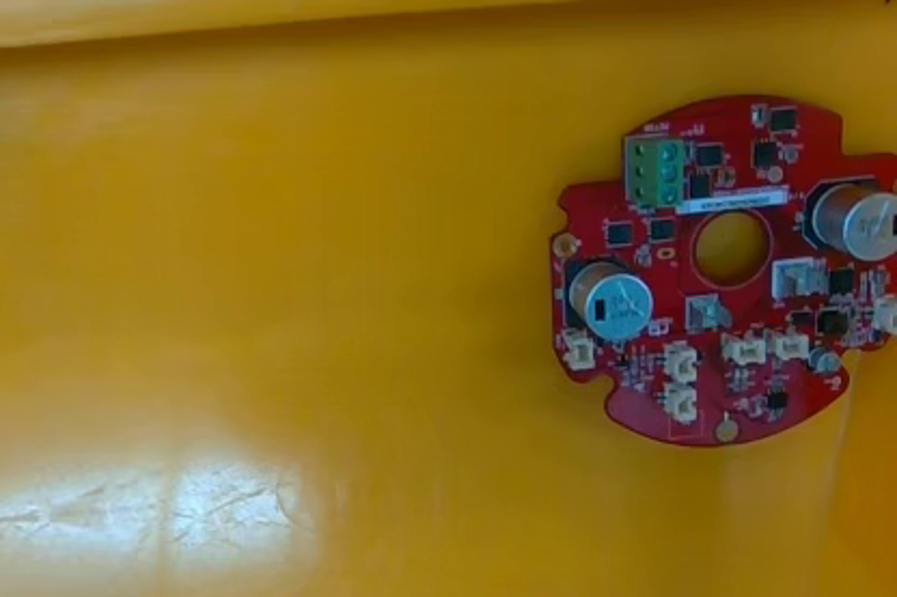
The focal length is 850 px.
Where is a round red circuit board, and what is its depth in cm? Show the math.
Location: (727, 270)
Edge pixels: (723, 98), (723, 442)
Apparent span = 442 - 98 = 344 px
Actual span: about 8.9 cm
Distance = focal length * actual span / apparent span = 850 * 8.9 / 344 = 22.0 cm
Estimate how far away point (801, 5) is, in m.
0.194
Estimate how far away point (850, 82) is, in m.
0.202
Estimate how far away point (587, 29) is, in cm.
19.4
